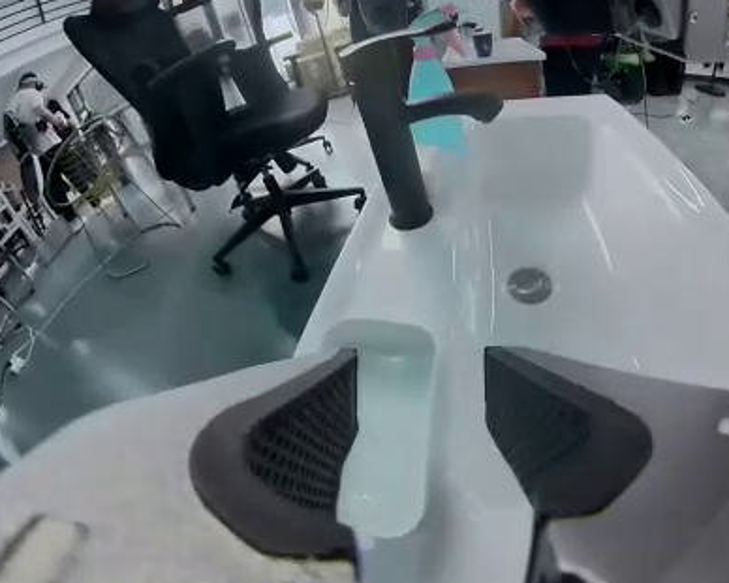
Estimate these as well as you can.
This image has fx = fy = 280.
[request] Estimate depth: the black tap. In inches, please. Digits only.
[reply] 8.7
[request] Locate a round drain and estimate the distance from the camera (inches).
[reply] column 528, row 286, 13.2 inches
